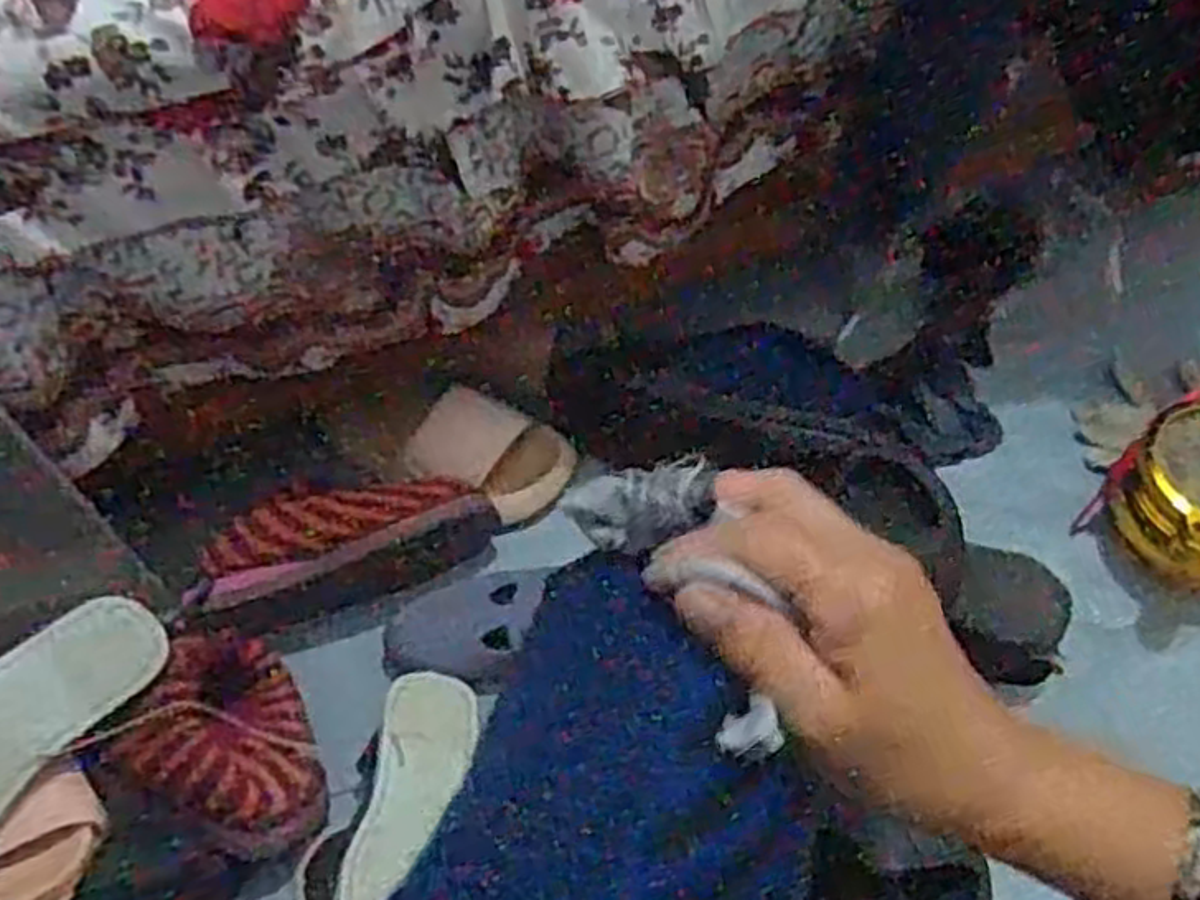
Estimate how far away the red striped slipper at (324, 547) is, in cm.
80.2
